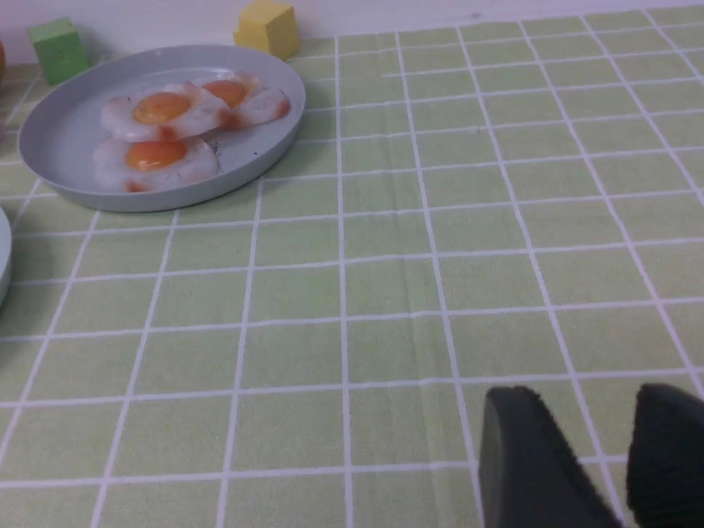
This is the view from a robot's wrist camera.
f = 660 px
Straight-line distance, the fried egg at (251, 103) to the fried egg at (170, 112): 56 millimeters.
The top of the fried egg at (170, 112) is 23 millimeters above the table.
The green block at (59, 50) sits 514 millimeters from the camera.
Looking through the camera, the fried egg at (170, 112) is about 431 millimeters away.
